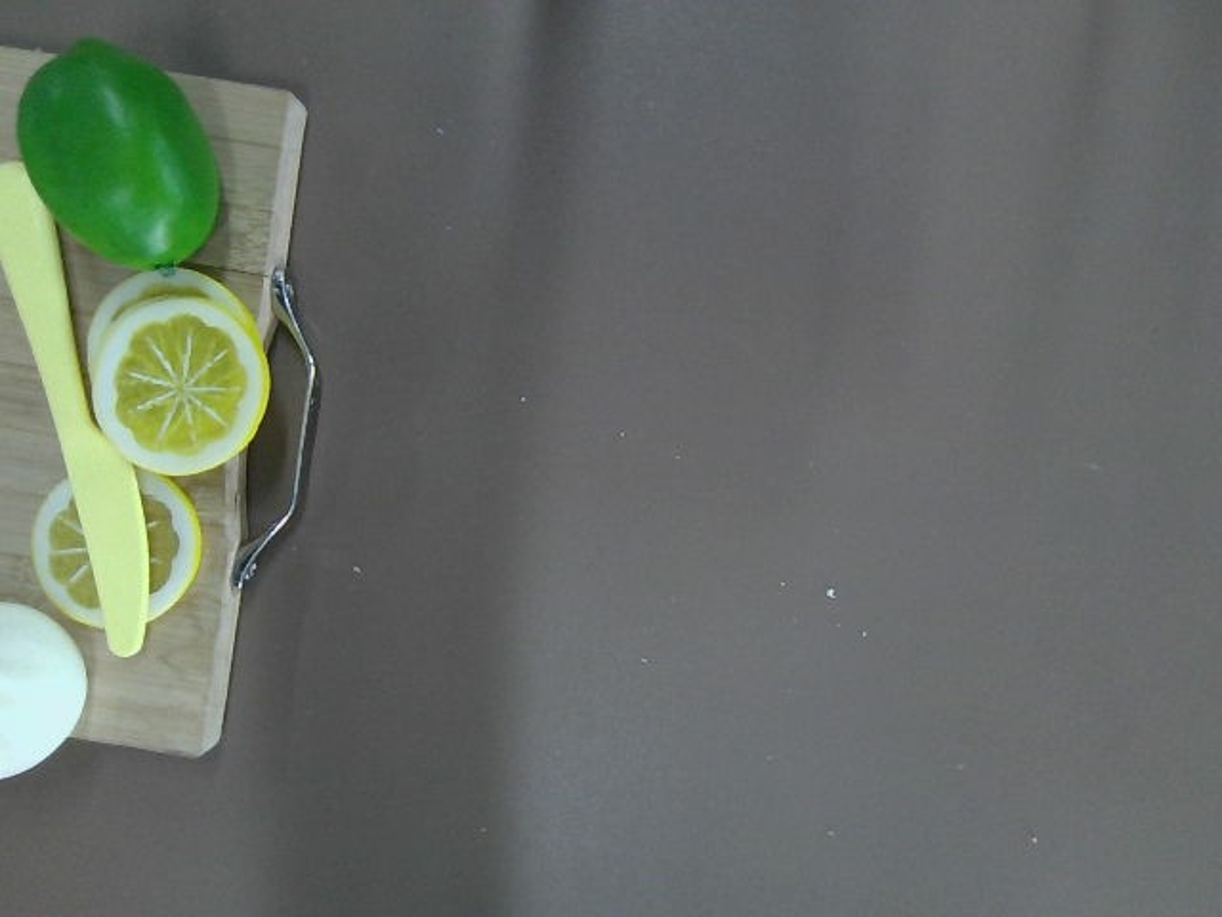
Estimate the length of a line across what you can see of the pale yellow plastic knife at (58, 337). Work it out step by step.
True size ≈ 17.0 cm
Edges: (10, 163), (142, 636)
Size in pixels = √((142 - 10)² + (636 - 163)²) = 491 px
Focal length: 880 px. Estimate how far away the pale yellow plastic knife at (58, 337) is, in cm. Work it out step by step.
Depth = focal length · true size / size in pixels = 880 · 17.0 / 491 = 30.5 cm
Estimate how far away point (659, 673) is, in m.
0.334
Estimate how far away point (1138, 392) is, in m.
0.333
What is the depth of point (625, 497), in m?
0.332
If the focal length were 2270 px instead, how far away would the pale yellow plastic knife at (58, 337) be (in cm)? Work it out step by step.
Depth = focal length · true size / size in pixels = 2270 · 17.0 / 491 = 78.6 cm
